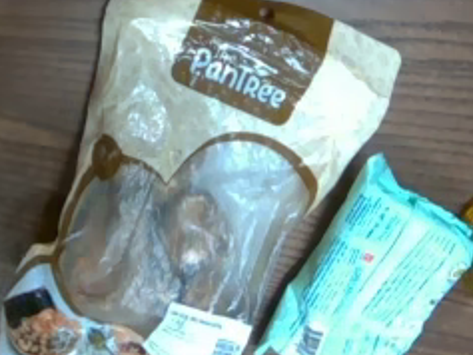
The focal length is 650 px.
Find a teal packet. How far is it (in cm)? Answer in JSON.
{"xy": [390, 258], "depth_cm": 33.6}
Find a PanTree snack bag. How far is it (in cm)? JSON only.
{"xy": [244, 86], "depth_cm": 33.2}
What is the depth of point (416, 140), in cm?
36.2
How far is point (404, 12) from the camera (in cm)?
35.4
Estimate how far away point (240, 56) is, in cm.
32.8
